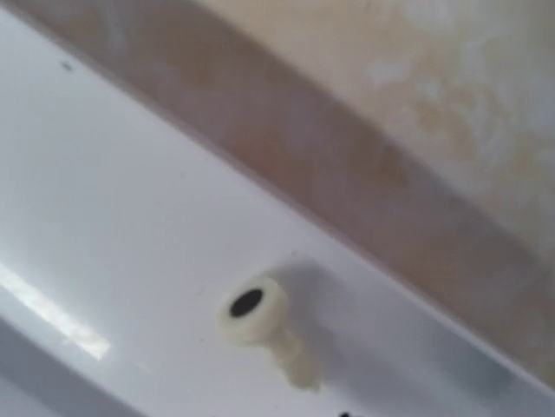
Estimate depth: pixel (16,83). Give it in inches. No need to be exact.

About 4 in

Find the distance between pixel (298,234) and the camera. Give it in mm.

About 117 mm

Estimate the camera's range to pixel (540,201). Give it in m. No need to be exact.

About 0.12 m

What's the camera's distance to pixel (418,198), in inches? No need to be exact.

About 5 in

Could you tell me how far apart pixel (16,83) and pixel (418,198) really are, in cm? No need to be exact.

About 12 cm

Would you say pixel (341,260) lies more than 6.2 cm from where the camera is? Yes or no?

Yes

